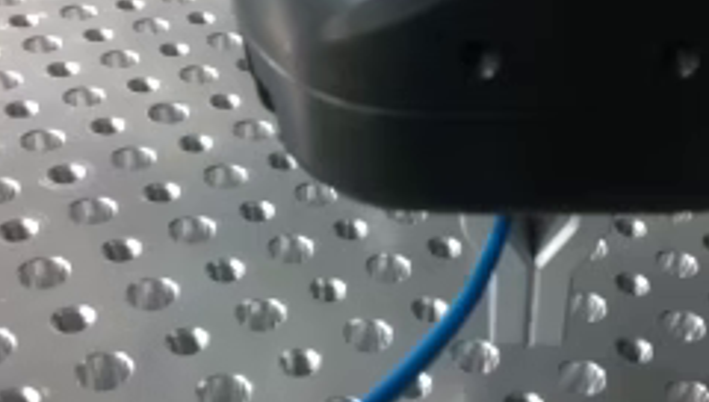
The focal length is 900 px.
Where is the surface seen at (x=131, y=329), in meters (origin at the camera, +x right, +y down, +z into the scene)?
(-0.039, 0.023, 0.161)

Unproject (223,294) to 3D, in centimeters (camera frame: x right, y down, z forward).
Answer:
(-2.4, 1.7, 17.0)

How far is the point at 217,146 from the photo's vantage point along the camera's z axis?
21.0 centimetres

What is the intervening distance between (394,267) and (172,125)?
2.64 inches

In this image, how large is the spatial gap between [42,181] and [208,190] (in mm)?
33

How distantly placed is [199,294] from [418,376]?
0.04 metres

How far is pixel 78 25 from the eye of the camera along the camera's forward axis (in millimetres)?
252

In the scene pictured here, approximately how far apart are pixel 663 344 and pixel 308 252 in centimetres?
7.2

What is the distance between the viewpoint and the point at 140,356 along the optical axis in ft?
0.51

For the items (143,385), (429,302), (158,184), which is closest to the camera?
(143,385)

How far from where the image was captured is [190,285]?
6.75 inches

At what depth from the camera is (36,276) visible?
0.17 m

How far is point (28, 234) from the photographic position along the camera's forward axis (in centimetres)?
18.3

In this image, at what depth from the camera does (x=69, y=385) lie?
0.15 metres

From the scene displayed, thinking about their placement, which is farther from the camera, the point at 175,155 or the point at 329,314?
the point at 175,155

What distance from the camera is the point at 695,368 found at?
0.16 meters

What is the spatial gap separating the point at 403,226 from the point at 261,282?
0.113 ft

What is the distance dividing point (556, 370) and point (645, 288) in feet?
0.11

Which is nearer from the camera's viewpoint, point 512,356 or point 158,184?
point 512,356

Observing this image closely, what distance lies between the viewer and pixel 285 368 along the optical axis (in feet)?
0.51

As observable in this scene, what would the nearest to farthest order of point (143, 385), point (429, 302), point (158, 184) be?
point (143, 385)
point (429, 302)
point (158, 184)

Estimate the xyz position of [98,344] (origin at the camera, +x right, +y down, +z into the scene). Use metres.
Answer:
(-0.043, 0.025, 0.158)

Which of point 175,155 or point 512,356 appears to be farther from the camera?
point 175,155
